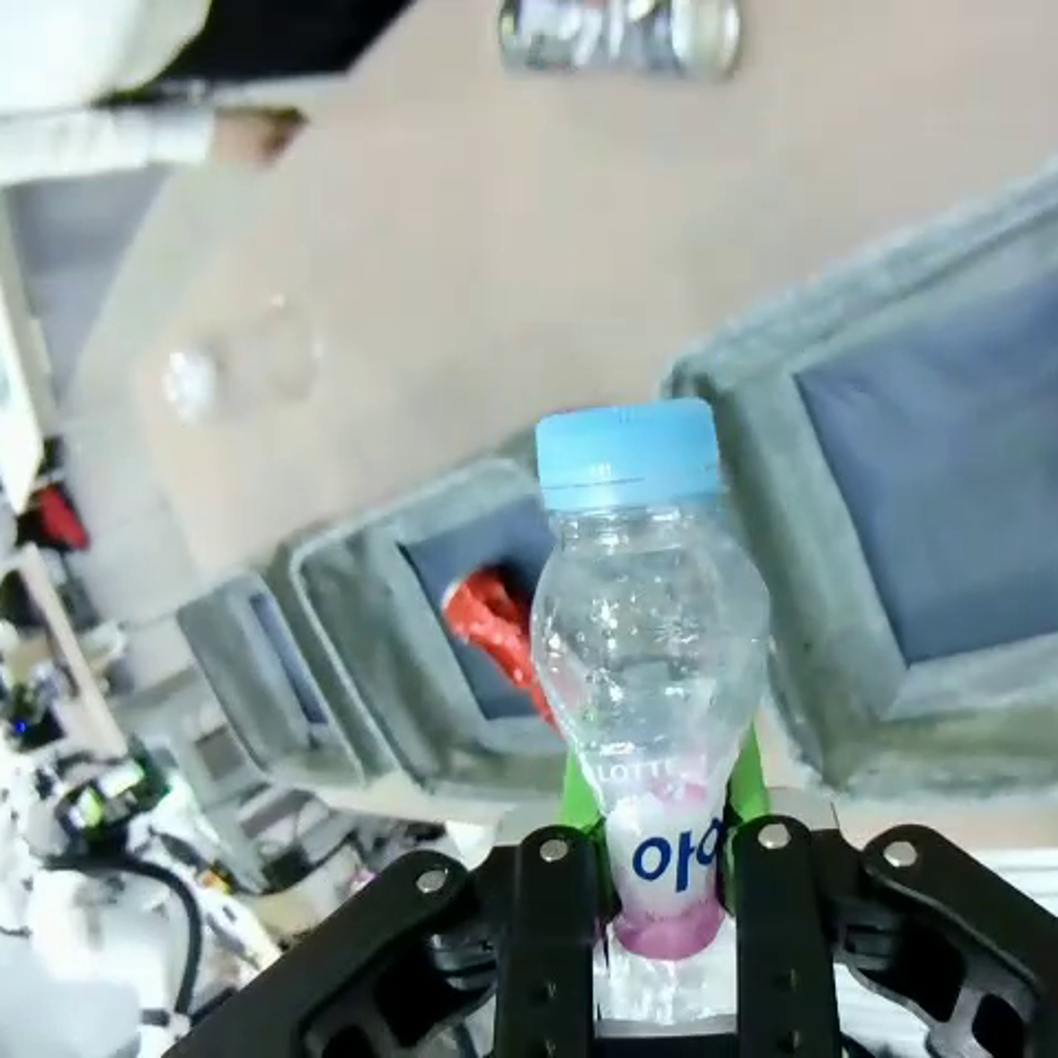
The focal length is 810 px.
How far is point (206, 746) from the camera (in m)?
2.00
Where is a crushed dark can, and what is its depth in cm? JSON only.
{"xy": [686, 38], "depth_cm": 29.3}
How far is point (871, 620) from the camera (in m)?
0.39
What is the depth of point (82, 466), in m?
3.77
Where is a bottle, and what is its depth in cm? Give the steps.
Location: (653, 600)
Endpoints: (541, 678), (763, 678)
Apparent span = 763 - 541 = 222 px
Physical span ≈ 3.4 cm
Distance from the camera = focal length · physical span / apparent span = 810 · 3.4 / 222 = 12.4 cm
